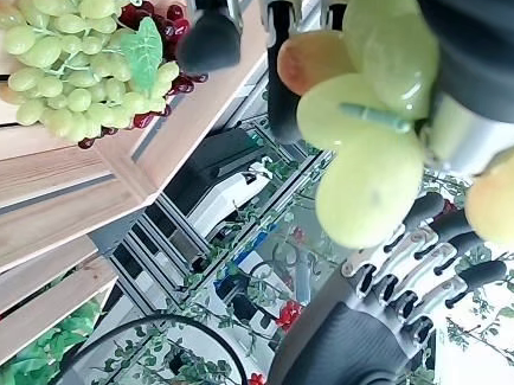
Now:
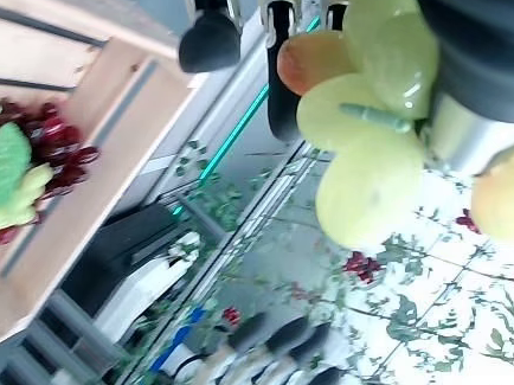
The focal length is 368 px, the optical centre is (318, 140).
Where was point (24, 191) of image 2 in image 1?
[160, 81]
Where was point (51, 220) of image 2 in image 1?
[173, 116]
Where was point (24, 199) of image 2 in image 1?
[160, 89]
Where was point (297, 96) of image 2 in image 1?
on the gripper
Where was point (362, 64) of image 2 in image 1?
on the gripper
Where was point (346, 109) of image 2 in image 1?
moved
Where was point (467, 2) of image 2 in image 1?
on the gripper
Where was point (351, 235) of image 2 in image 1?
on the gripper
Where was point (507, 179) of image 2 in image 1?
on the gripper
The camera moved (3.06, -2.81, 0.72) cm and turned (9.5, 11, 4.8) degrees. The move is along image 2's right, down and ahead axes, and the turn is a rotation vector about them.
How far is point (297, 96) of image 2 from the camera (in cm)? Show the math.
In image 1: it moves with the camera, so can't triangulate
Depth: about 11.3 cm
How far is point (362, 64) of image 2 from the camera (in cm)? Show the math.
In image 1: it moves with the camera, so can't triangulate
Depth: about 9.2 cm
